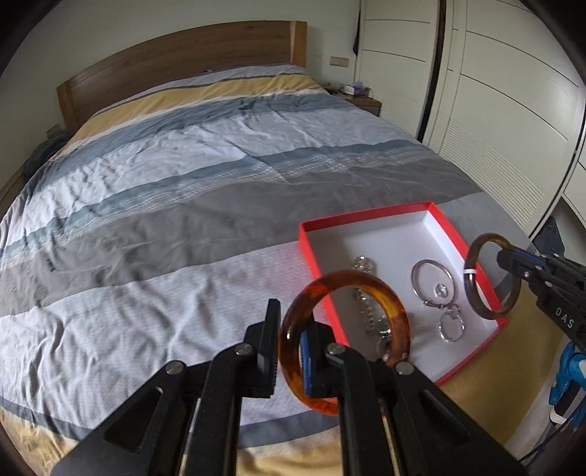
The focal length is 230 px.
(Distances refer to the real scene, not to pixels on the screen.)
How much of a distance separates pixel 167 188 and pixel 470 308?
0.526m

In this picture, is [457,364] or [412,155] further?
[412,155]

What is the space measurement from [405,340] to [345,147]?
1.571 feet

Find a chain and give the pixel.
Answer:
(368, 315)

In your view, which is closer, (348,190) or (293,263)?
(293,263)

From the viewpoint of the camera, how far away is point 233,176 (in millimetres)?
382

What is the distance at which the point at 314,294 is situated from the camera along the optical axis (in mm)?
102

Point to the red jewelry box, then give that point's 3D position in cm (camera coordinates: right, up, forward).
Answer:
(370, 214), at (9.9, 3.9, 26.3)

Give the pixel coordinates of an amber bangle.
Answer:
(385, 297)

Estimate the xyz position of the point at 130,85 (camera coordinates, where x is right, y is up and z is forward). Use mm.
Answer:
(-1049, 1054, 899)

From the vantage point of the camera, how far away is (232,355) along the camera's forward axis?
69 mm

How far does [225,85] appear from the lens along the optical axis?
92.2 cm

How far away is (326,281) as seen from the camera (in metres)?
0.107

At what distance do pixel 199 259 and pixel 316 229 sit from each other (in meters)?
0.144

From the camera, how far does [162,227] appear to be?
0.294 meters

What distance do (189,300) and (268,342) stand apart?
6.79 inches

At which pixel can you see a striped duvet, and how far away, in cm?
(183, 205), 32.8 cm

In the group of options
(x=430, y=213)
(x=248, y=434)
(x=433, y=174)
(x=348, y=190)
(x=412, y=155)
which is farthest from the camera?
(x=412, y=155)

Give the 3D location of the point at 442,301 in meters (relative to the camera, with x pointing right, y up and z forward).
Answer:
(0.184, -0.067, 0.221)

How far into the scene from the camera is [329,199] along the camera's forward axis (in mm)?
332

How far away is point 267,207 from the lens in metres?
0.320
